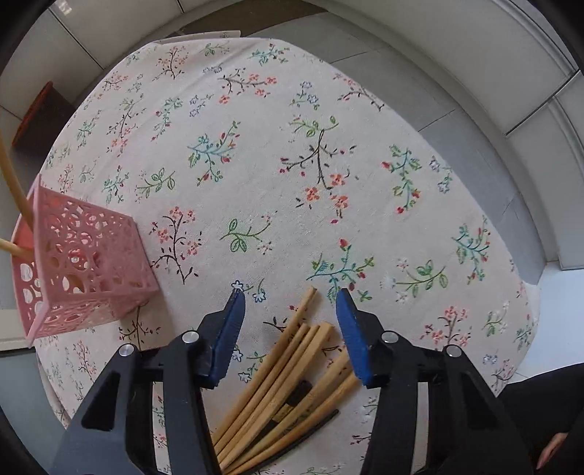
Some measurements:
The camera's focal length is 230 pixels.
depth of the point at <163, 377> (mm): 54
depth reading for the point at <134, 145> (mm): 165
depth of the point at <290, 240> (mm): 144
